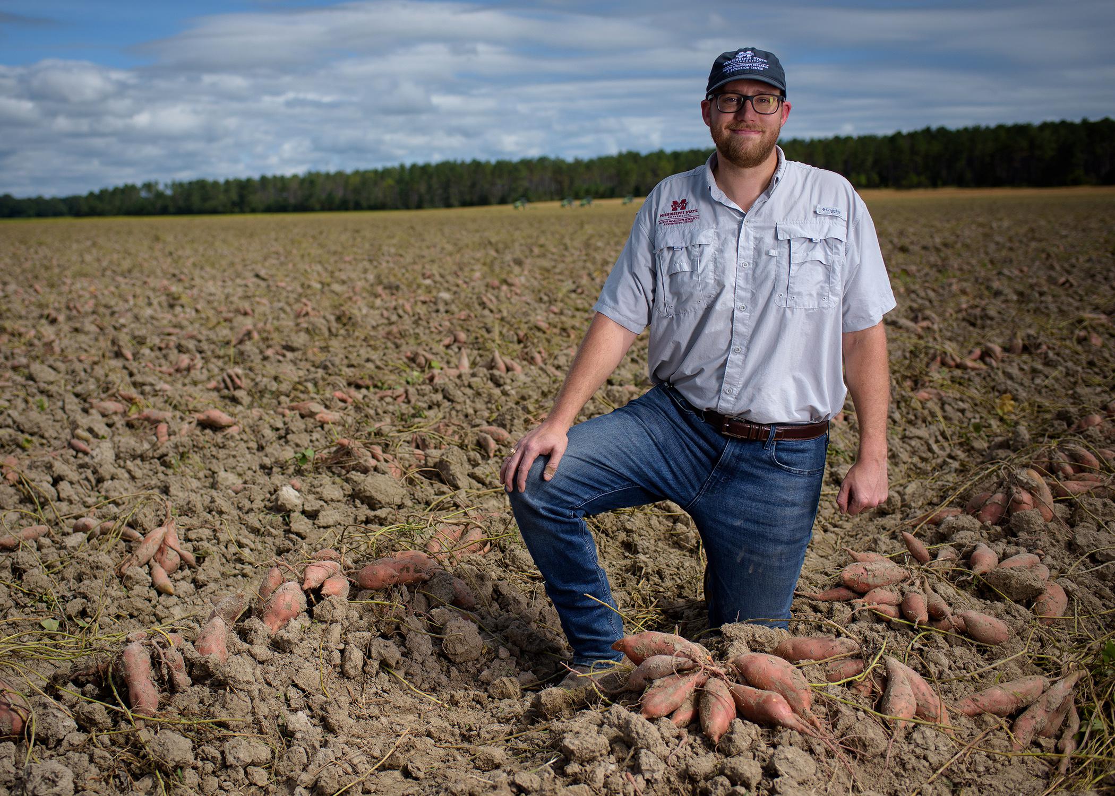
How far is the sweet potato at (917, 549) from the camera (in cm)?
344.5
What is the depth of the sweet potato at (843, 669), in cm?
244.3
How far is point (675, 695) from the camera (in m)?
2.240
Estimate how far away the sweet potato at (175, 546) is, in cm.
375.2
